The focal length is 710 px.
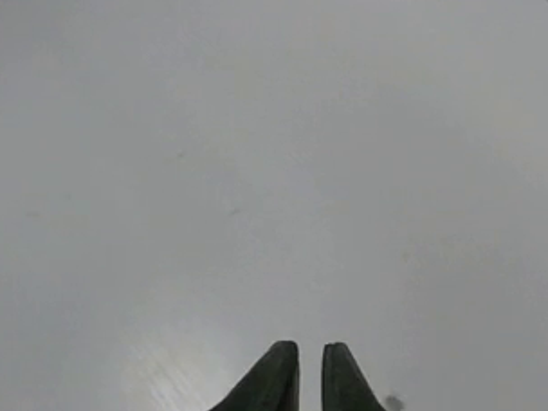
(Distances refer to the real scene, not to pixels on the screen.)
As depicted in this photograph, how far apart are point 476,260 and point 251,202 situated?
6.02 inches

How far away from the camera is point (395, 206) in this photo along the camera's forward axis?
46.7cm

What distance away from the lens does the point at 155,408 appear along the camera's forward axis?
0.403 meters

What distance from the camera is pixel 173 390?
1.341 ft

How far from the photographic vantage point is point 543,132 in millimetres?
491

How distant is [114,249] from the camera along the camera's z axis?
1.540 feet

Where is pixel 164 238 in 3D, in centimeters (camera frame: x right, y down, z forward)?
(-7.0, 2.2, 47.0)

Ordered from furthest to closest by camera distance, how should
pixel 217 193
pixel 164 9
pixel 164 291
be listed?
pixel 164 9
pixel 217 193
pixel 164 291

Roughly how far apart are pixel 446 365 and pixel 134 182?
24.4 centimetres

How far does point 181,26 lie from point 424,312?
0.310m

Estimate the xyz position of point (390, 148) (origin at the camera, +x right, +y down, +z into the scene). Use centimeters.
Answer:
(8.2, -3.9, 49.5)

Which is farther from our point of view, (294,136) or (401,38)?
(401,38)

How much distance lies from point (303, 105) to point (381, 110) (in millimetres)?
57

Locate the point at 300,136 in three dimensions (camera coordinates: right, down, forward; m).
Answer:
(0.019, -0.049, 0.509)

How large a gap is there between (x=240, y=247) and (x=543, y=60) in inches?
10.75

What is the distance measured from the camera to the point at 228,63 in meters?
0.557

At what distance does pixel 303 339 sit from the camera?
16.48 inches

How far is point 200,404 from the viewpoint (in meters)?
0.402

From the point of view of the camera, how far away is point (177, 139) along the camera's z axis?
1.698ft

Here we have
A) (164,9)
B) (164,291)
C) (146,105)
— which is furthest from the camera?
(164,9)

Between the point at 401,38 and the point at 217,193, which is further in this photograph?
the point at 401,38

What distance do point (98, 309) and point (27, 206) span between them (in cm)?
10.0

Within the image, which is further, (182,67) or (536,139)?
(182,67)
